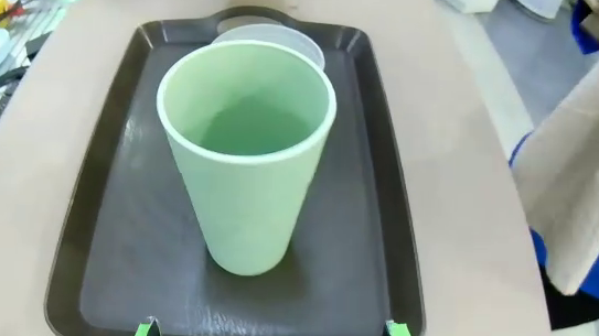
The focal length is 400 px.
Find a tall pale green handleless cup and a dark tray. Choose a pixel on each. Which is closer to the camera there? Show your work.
Tall pale green handleless cup: pixel (247, 108), depth ≈ 24.5 cm
Dark tray: pixel (135, 262), depth ≈ 31.5 cm
Comparison: 24.5 < 31.5
Closer to the camera: tall pale green handleless cup
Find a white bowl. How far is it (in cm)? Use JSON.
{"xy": [263, 31], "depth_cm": 39.3}
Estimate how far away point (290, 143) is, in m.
0.25
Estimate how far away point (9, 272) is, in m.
0.31
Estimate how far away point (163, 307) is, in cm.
29.7
